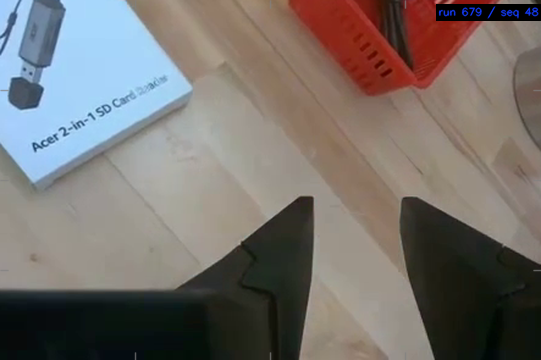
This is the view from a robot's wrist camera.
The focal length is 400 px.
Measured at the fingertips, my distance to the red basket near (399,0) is 22.5 cm.
